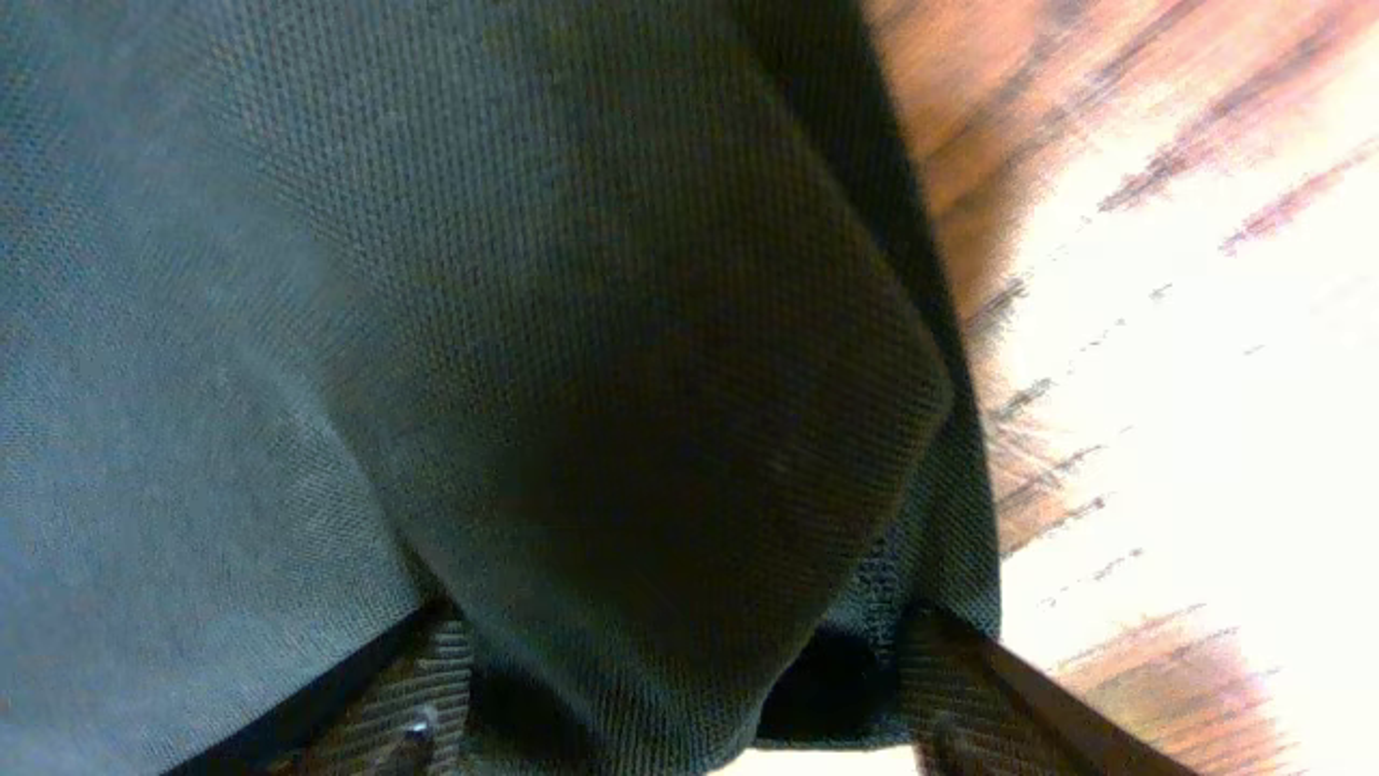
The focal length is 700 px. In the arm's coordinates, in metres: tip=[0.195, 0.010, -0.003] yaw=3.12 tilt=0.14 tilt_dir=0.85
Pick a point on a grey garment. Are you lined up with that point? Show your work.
Grey garment: pixel (462, 300)
Going straight down, the gripper lands at: (681, 641)
Gap right in the image ≈ -0.024 m
Gap up in the image ≈ 0.047 m
Image right, in the arm's axes = (cos(yaw), sin(yaw)) = (cos(3.12), sin(3.12)) = (-1.000, 0.022)
Image up, in the arm's axes = (-sin(yaw), cos(yaw)) = (-0.022, -1.000)
Move = gap right × image right + gap up × image up = -0.024 × (-1.000, 0.022) + 0.047 × (-0.022, -1.000) = (0.023, -0.048) m
New position = tip + move = (0.195, 0.010) + (0.023, -0.048) = (0.218, -0.038) m
Distance to move = √(0.023² + (-0.048)²) = 0.053 m
Lined up (within 0.02 m)? 0.053 ≥ 0.02, so no
